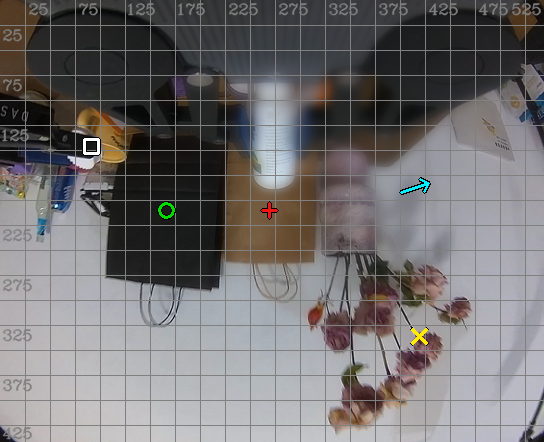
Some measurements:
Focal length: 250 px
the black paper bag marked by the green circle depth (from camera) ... 19.7 inches
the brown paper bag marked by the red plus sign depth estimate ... 22.0 inches
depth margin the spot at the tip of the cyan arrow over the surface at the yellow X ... 9.8 inches
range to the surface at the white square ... 6.6 inches
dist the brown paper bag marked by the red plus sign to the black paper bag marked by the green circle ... 8.9 inches
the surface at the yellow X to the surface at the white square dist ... 24.5 inches
